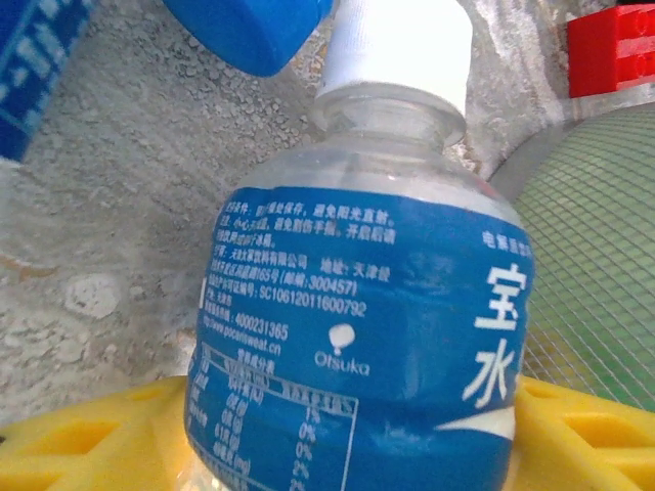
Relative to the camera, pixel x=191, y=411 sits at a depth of 7.2 cm.
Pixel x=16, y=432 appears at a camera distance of 6.5 cm.
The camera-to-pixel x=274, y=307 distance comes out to 6.2 cm.
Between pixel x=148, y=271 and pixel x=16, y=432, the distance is 3.9 cm.
